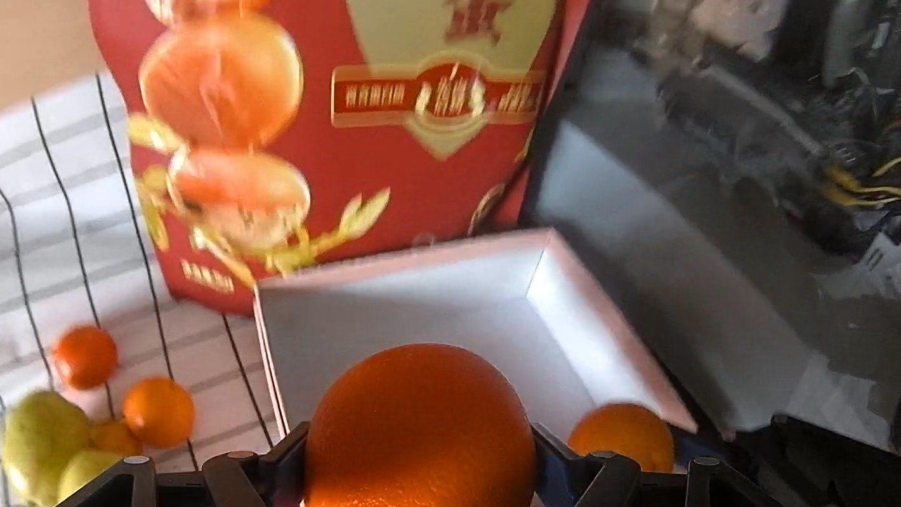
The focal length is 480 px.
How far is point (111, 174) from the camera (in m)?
0.271
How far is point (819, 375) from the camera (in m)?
0.182
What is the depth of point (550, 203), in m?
0.346
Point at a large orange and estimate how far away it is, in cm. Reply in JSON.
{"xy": [418, 454], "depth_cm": 10.8}
